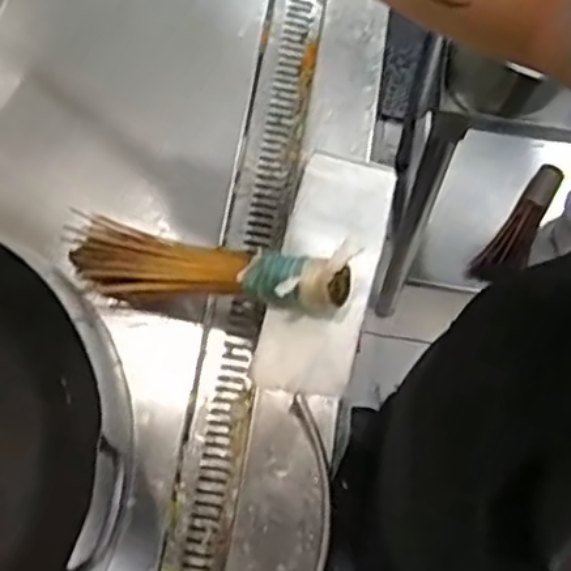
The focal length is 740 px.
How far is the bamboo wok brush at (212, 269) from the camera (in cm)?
74.6
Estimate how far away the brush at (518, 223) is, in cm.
134.2
